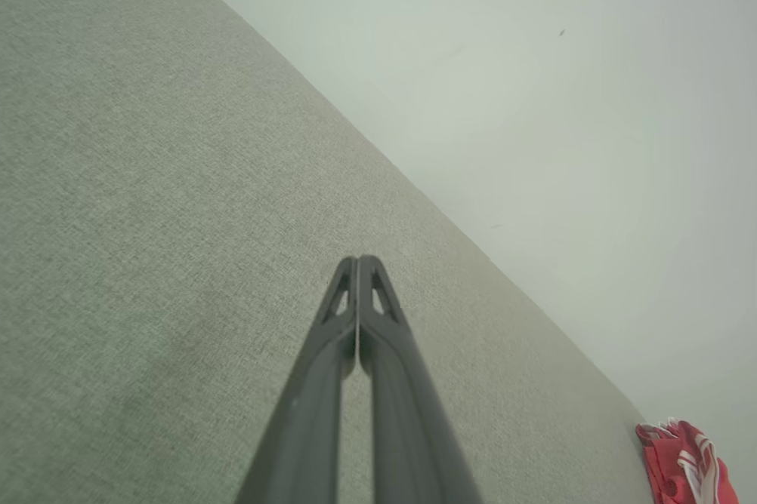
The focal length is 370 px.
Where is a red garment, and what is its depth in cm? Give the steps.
Pixel: (693, 489)
Endpoints: (649, 479), (721, 460)
Span in the image = √((721 - 649)² + (479 - 460)²) = 74 px
Actual span ≈ 7.7 cm
Distance from the camera = focal length · actual span / span in the image = 370 · 7.7 / 74 = 38.5 cm
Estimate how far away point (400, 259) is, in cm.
29.6
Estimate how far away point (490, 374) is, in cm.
29.2
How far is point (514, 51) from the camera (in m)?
0.499
